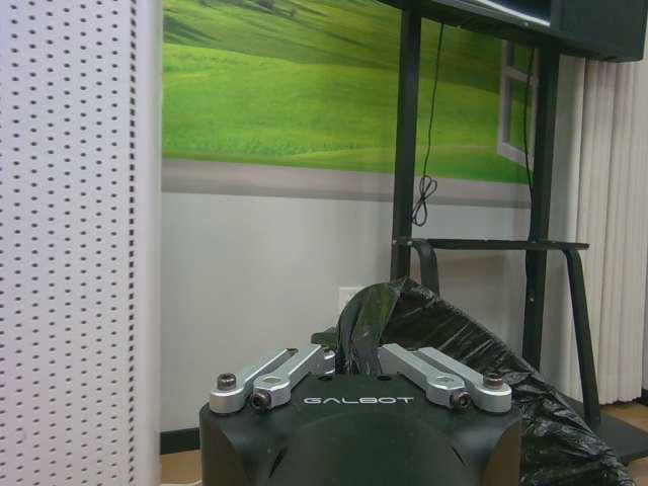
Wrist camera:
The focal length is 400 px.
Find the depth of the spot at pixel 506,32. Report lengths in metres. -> roughly 1.071 m
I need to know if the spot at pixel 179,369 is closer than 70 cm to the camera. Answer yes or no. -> no
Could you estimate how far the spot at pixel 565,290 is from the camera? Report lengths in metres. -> roughly 1.310 m
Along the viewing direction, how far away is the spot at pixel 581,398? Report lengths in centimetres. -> roughly 131.6 cm
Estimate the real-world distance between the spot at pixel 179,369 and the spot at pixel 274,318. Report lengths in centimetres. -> roughly 28.3 cm
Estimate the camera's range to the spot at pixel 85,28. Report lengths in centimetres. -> roughly 48.3 cm
